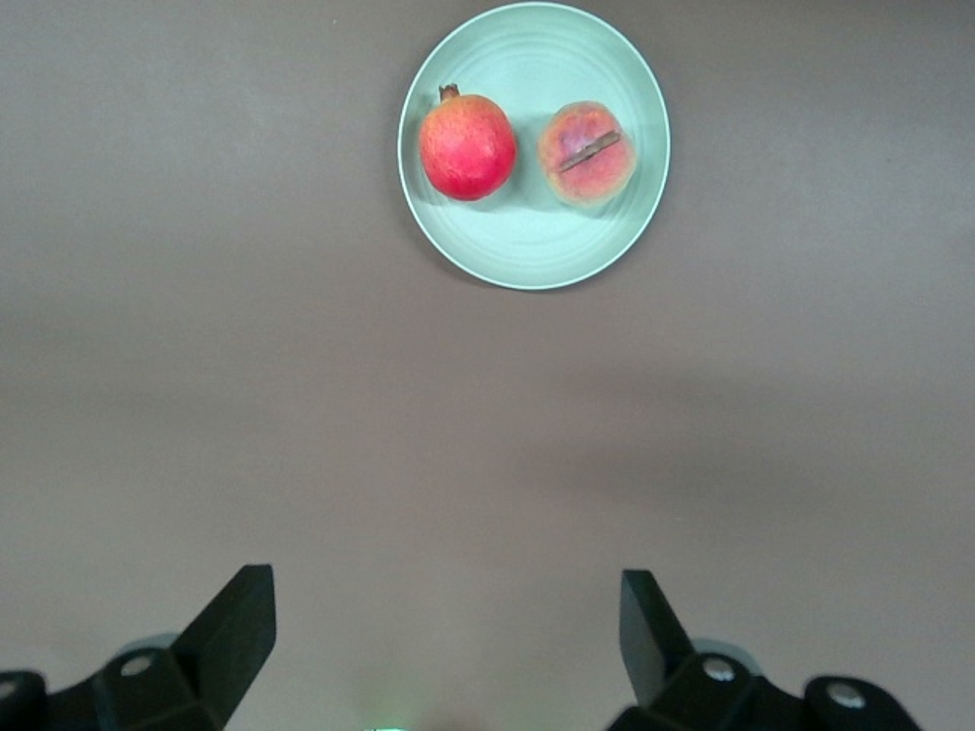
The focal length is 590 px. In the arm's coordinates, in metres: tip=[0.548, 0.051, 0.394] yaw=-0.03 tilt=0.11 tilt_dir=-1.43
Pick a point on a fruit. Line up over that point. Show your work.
Fruit: pixel (468, 151)
Where the gripper would land: (467, 339)
Gap right in the image ≈ 0.003 m
Gap up in the image ≈ 0.157 m
Image right, in the arm's axes = (cos(yaw), sin(yaw)) = (cos(-0.03), sin(-0.03)) = (1.000, -0.030)
Image up, in the arm's axes = (-sin(yaw), cos(yaw)) = (0.030, 1.000)
Move = gap right × image right + gap up × image up = 0.003 × (1.000, -0.030) + 0.157 × (0.030, 1.000) = (0.008, 0.157) m
Goal = tip + move = (0.548, 0.051) + (0.008, 0.157) = (0.556, 0.208) m
Length of the move = √(0.008² + 0.157²) = 0.157 m
Lined up already (within 0.02 m)? 0.157 ≥ 0.02, so no
